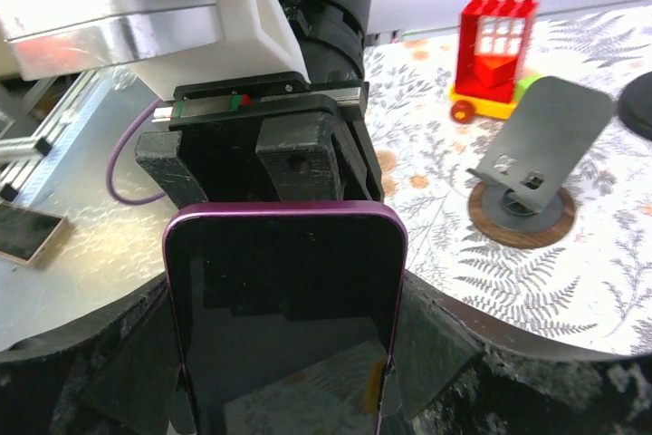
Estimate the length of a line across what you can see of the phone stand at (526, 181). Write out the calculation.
Physical span: about 14.7 cm
Opposite edges: (503, 244), (563, 81)
Span in the image = sqrt((563 - 503)^2 + (244 - 81)^2) = 174 px
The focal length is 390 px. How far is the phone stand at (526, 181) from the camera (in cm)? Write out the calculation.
Distance = focal length * physical span / span in the image = 390 * 14.7 / 174 = 32.9 cm
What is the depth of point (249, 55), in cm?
11.9
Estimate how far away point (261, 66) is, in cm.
12.4
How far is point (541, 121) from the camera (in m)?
0.32
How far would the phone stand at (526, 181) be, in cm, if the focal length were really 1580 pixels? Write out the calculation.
Distance = focal length * physical span / span in the image = 1580 * 14.7 / 174 = 133.5 cm
